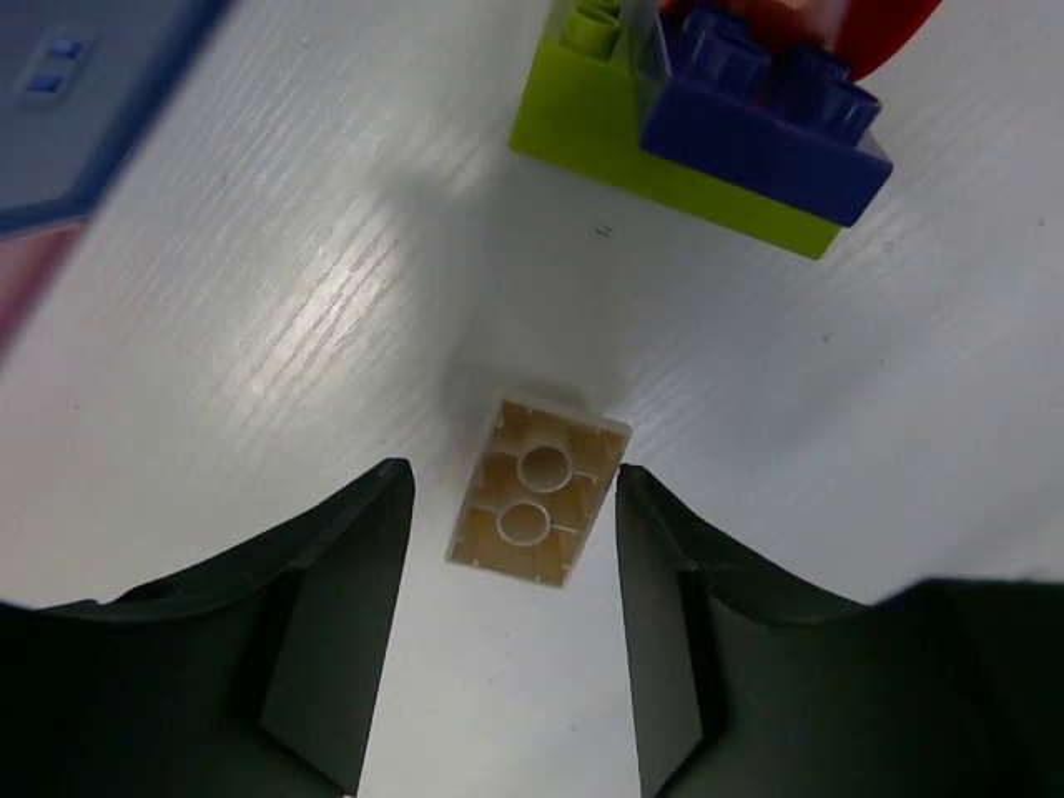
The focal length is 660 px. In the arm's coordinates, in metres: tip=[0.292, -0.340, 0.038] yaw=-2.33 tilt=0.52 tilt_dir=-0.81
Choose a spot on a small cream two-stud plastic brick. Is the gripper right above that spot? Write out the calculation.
Small cream two-stud plastic brick: pixel (536, 492)
Going straight down, the gripper lands at: (505, 472)
Gap right in the picture ≈ 0.007 m
Gap up in the picture ≈ -0.006 m
Picture right, in the arm's axes = (cos(yaw), sin(yaw)) = (cos(-2.33), sin(-2.33)) = (-0.688, -0.725)
Picture up, in the arm's axes = (-sin(yaw), cos(yaw)) = (0.725, -0.688)
Move = gap right × picture right + gap up × picture up = 0.007 × (-0.688, -0.725) + (-0.006) × (0.725, -0.688) = (-0.009, -0.001) m
New position = tip + move = (0.292, -0.340) + (-0.009, -0.001) = (0.283, -0.341) m
Length of the move = √((-0.009)² + (-0.001)²) = 0.009 m
Lined up (within 0.02 m)? 0.009 < 0.02, so yes
